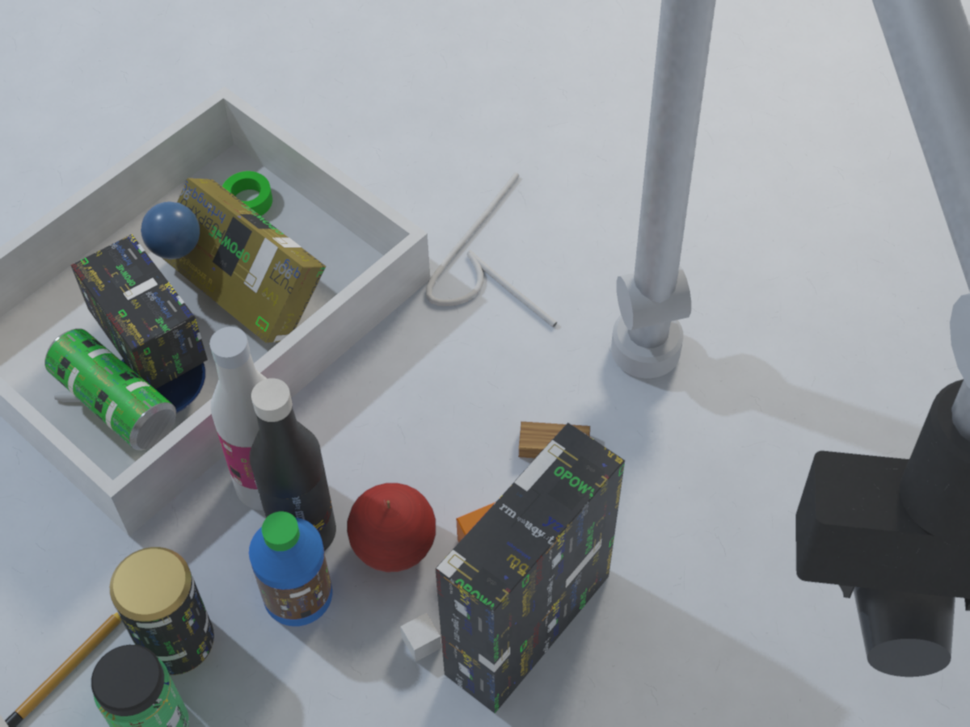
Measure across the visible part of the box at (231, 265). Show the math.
Real size ≈ 9.6 cm
Edge pixels: (208, 296), (266, 220)
Size in the image = √((266 - 208)² + (296 - 220)²) = 96 px
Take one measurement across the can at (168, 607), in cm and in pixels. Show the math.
Real size ≈ 6.3 cm
Edge pixels: (127, 628), (199, 593)
Size in the image = √((199 - 127)² + (628 - 593)²) = 80 px
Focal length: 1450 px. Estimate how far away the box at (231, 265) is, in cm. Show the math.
Depth = focal length × real size / size in the image = 1450 × 9.6 / 96 = 145.0 cm
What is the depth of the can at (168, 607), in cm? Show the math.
Depth = focal length × real size / size in the image = 1450 × 6.3 / 80 = 114.2 cm
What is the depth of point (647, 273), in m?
1.311
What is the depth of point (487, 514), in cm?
110.5
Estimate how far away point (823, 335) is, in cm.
145.0
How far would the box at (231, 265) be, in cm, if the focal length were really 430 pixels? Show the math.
Depth = focal length × real size / size in the image = 430 × 9.6 / 96 = 43.0 cm
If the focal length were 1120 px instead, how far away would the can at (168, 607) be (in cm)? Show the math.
Depth = focal length × real size / size in the image = 1120 × 6.3 / 80 = 88.2 cm
